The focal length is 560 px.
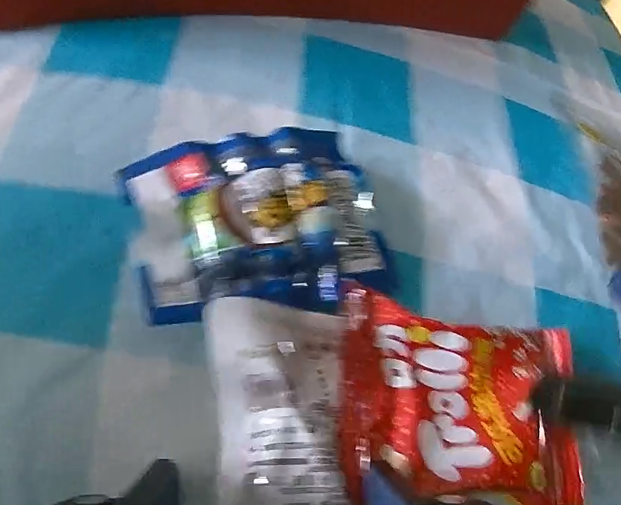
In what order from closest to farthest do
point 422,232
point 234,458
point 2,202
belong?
1. point 234,458
2. point 2,202
3. point 422,232

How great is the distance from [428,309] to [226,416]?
0.290 feet

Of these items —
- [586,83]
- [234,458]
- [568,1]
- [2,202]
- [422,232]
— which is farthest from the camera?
[568,1]

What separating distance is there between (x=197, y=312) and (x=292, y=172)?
0.059 metres

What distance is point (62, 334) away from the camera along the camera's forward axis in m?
0.162

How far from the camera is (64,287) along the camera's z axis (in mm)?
169

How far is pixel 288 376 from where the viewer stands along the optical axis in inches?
6.42

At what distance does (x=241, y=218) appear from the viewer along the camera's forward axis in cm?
18.2

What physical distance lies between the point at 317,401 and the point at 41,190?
12.0 cm

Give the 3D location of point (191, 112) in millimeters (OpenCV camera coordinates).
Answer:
(-46, -56, 216)

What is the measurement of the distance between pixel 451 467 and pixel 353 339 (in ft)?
0.164

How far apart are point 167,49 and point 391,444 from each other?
0.601ft

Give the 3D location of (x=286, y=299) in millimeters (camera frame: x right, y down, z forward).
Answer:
(-8, 15, 180)

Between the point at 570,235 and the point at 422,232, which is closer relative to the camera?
the point at 422,232

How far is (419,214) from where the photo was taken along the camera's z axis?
0.744 feet

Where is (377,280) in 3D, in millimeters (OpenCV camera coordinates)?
(24, 9, 196)

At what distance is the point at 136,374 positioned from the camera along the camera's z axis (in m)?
0.164

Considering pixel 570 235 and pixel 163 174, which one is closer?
pixel 163 174

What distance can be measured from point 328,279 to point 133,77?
0.384ft

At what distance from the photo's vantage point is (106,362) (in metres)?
0.163

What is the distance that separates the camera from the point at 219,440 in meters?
0.162

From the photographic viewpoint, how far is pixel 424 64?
27.4 cm

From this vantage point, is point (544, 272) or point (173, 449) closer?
point (173, 449)
